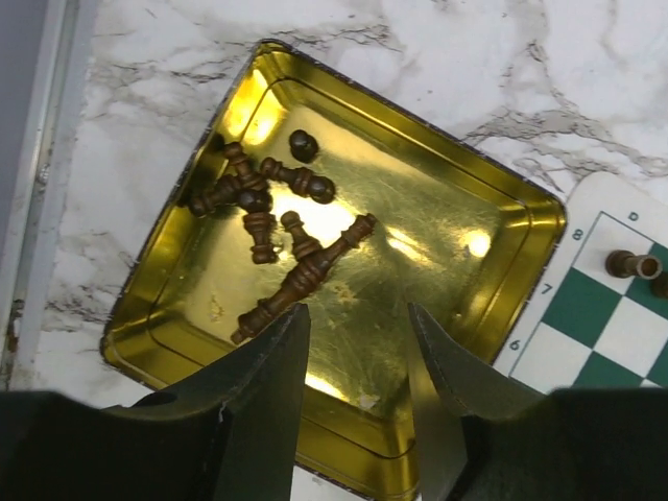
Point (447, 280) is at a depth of 256 mm.
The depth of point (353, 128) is 258 mm.
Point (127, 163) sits 272 mm from the camera.
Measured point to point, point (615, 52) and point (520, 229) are 119 mm apart.
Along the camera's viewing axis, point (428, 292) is 257 mm out.
